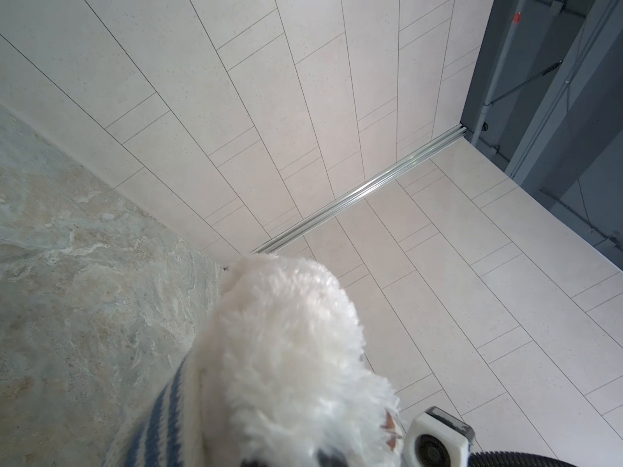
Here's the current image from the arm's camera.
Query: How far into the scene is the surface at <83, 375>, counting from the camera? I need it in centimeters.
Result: 28.6 cm
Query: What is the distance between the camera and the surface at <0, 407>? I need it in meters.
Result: 0.205 m
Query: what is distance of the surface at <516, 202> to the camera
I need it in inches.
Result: 32.5 in
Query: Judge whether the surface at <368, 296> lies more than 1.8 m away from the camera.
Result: no
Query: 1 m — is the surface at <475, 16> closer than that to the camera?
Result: yes
